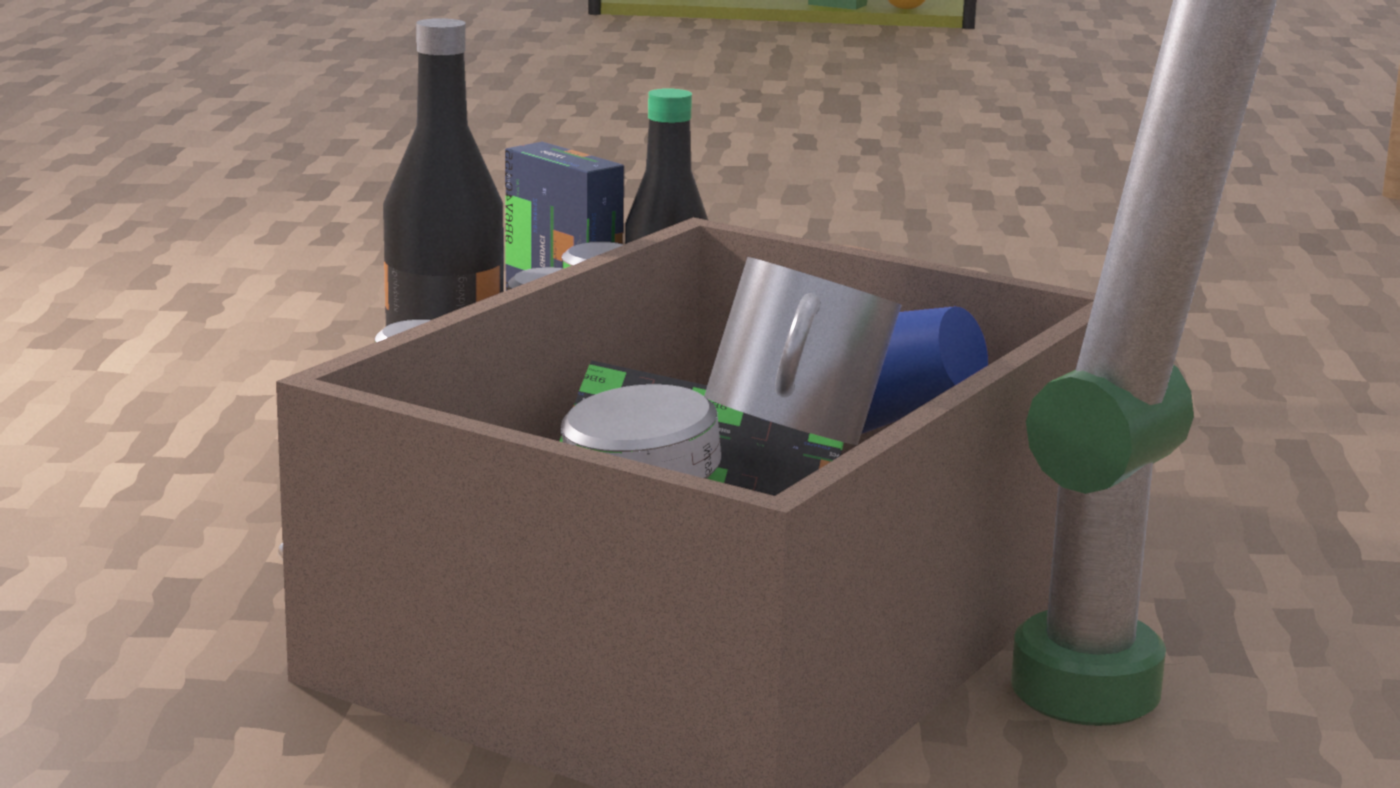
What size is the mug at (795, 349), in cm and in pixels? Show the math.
Real size ≈ 8.6 cm
Opposite edges: (726, 328), (878, 375)
Size in the image = √((878 - 726)² + (375 - 328)²) = 159 px
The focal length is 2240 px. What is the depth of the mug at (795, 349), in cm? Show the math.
Depth = focal length · real size / size in the image = 2240 · 8.6 / 159 = 121.2 cm
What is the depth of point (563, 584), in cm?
107.5
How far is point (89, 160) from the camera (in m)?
2.265
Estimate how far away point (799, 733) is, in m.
1.051
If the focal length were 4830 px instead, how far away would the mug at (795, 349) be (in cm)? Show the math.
Depth = focal length · real size / size in the image = 4830 · 8.6 / 159 = 261.2 cm
